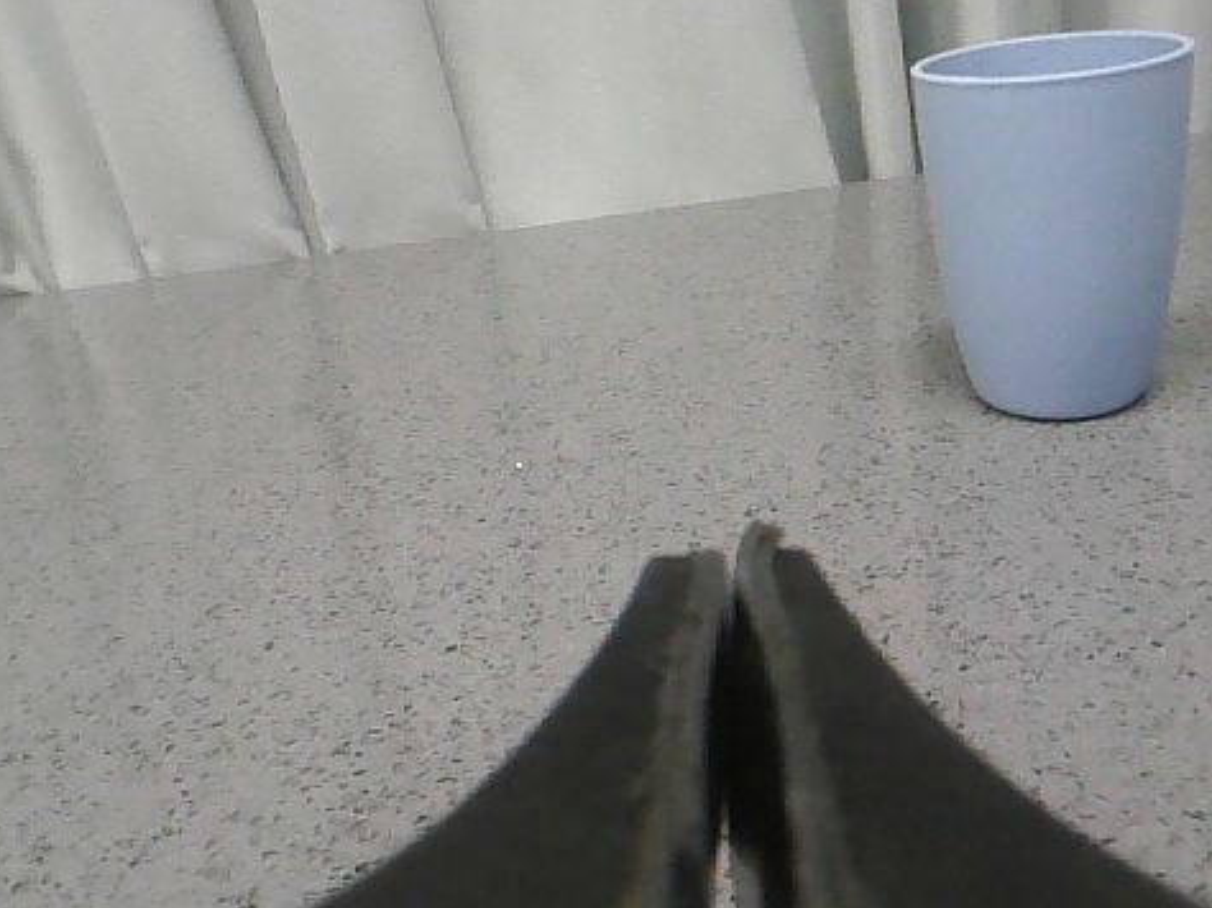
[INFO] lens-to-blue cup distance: 0.334 meters
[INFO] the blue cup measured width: 0.068 meters
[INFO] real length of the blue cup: 0.121 meters
